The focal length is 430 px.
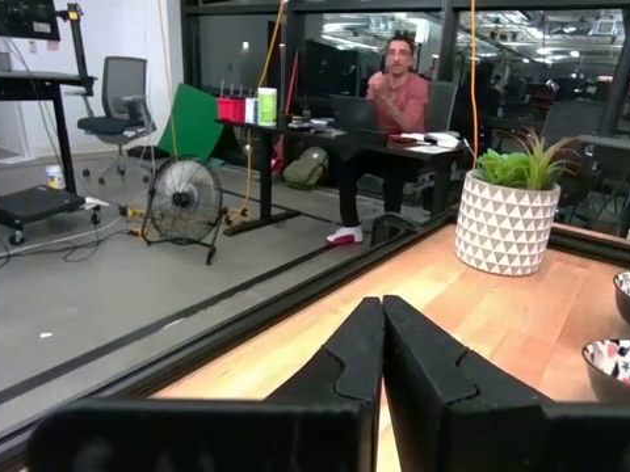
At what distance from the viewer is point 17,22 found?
2834 mm

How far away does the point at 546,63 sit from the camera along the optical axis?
297.7 cm

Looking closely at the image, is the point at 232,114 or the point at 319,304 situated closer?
the point at 319,304

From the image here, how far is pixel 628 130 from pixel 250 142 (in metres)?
2.794

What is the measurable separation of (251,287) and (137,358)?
704 mm

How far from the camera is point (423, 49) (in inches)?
128.03

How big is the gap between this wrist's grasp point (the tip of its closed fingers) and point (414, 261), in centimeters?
52.8

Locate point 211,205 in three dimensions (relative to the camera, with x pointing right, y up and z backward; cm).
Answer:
(-60.6, 18.1, -256.3)

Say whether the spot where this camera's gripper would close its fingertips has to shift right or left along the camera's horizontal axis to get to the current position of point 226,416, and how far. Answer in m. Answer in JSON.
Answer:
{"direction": "left", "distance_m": 0.025}

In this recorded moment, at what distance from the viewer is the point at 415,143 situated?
211.7 centimetres

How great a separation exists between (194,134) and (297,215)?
1.113 meters

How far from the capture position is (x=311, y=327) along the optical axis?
0.438 metres

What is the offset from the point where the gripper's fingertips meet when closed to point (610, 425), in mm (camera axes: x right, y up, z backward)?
(7, 5, 76)

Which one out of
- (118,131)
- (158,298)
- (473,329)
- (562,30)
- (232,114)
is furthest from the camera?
(118,131)

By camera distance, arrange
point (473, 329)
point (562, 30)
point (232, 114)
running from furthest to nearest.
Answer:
point (562, 30) → point (232, 114) → point (473, 329)

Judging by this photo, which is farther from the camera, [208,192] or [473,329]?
[208,192]

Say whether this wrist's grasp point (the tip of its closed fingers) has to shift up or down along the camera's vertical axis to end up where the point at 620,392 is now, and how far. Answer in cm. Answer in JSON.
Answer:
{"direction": "down", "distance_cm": 9.5}

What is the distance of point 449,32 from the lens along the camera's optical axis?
3.117 meters

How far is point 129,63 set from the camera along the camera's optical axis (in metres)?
3.472

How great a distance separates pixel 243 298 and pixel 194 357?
1790 millimetres

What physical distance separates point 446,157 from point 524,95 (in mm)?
1551

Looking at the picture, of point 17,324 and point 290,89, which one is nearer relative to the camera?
point 17,324

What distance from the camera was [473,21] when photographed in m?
2.918

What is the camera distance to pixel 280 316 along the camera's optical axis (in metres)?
0.447

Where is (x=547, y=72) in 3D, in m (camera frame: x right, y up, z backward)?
(1.697, 1.192, -2.982)

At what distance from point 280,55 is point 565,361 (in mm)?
3454

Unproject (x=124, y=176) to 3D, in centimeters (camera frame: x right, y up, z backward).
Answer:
(-164.1, 51.3, -377.2)
